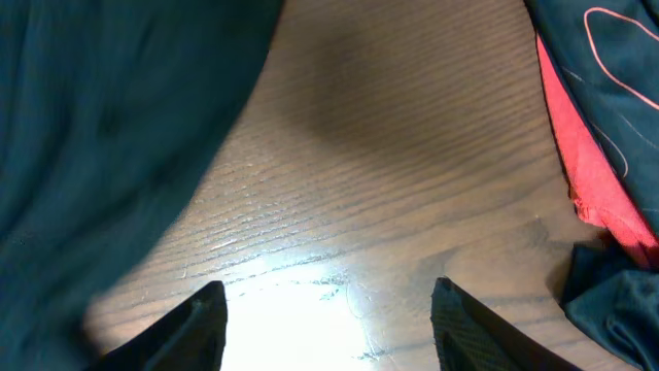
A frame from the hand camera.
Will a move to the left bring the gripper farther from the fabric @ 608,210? Yep.
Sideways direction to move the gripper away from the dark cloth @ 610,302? Left.
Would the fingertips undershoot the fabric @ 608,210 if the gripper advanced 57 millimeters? Yep.
